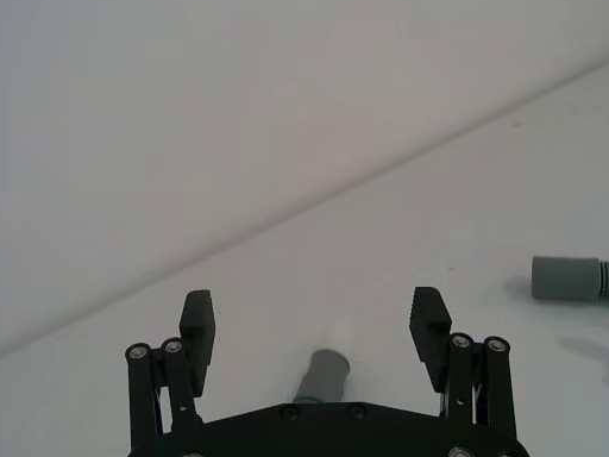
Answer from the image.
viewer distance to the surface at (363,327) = 31.3 centimetres
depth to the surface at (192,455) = 9.9 centimetres
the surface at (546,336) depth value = 29.4 centimetres
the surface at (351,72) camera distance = 43.2 centimetres
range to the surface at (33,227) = 31.4 centimetres
